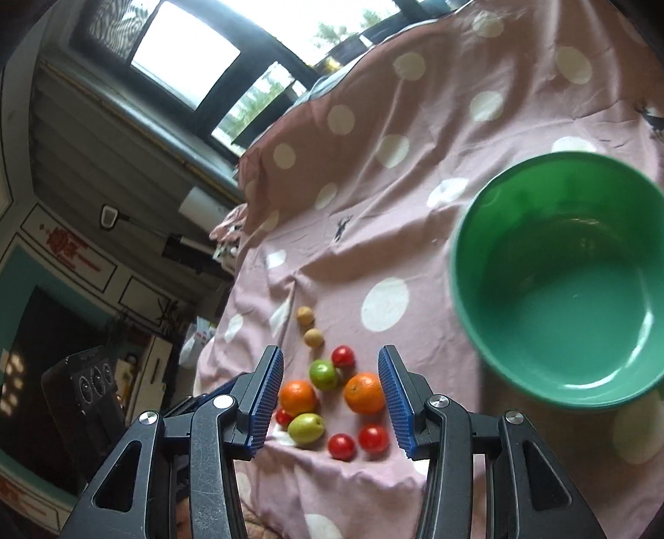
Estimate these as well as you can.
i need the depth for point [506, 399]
Roughly 15.3 cm.
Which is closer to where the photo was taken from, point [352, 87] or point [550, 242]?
Point [550, 242].
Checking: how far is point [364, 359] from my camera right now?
Roughly 28.3 cm.
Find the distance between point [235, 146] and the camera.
Roughly 132.7 cm.
